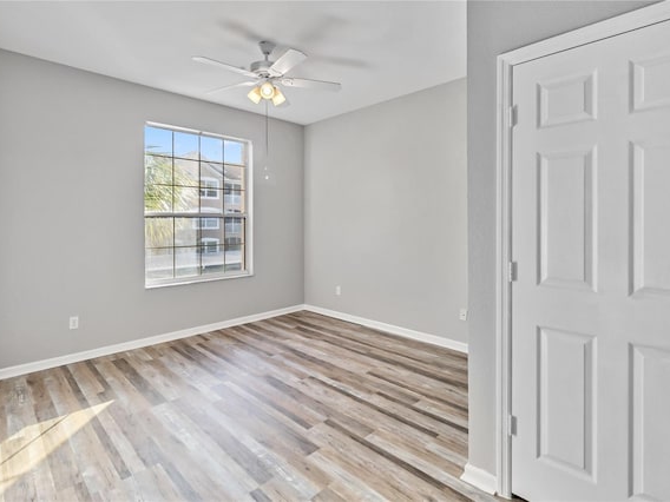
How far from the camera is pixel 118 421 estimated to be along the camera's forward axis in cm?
254

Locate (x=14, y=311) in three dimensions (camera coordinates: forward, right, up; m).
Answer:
(3.36, -2.83, -0.54)

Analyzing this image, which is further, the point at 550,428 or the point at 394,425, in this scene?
the point at 394,425

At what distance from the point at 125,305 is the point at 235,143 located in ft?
8.02

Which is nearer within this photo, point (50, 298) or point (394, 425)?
point (394, 425)

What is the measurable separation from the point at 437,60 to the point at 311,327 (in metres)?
3.31

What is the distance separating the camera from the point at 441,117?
399 cm

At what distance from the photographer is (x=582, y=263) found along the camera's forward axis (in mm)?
1583

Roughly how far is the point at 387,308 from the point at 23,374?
3.68 m

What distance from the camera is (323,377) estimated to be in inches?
128

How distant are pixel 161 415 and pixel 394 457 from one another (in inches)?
64.2

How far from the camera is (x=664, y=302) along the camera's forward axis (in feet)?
4.54

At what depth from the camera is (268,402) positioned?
9.26 ft

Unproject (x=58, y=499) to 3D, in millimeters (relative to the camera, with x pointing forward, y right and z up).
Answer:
(1849, -1349, -1211)

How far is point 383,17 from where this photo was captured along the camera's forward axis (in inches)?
106

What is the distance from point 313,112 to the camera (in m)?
4.98

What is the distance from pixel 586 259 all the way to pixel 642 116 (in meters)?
0.59

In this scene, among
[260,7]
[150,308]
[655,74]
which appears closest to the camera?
[655,74]

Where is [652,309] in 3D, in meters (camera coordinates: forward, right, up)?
(1.41, 1.22, -0.22)

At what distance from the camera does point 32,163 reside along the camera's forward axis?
134 inches

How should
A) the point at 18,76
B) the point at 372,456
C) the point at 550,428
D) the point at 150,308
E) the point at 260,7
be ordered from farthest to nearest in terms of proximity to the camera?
the point at 150,308 → the point at 18,76 → the point at 260,7 → the point at 372,456 → the point at 550,428

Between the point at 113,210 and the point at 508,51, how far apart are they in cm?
381

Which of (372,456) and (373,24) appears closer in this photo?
(372,456)
